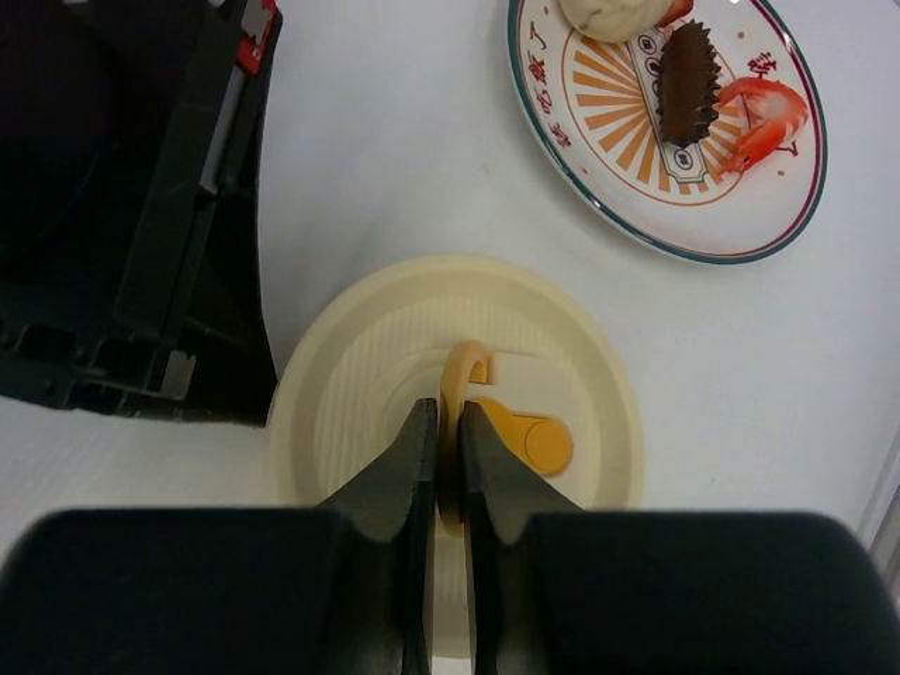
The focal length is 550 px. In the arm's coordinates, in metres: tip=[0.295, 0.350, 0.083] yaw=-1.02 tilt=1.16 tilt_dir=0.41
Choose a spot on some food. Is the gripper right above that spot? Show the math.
Food: pixel (689, 78)
Spot straight below the gripper: (449, 415)
Error right in the picture ≈ 0.143 m
Error up in the picture ≈ 0.185 m
Picture right, in the arm's axes = (cos(yaw), sin(yaw)) = (cos(-1.02), sin(-1.02)) = (0.523, -0.852)
Picture up, in the arm's axes = (-sin(yaw), cos(yaw)) = (0.852, 0.523)
Move = error right × picture right + error up × picture up = 0.143 × (0.523, -0.852) + 0.185 × (0.852, 0.523) = (0.232, -0.025) m
Target = tip + move = (0.295, 0.350) + (0.232, -0.025) = (0.527, 0.325) m
Length of the move = √(0.232² + (-0.025)²) = 0.233 m
Lined up (within 0.02 m)? 0.233 ≥ 0.02, so no
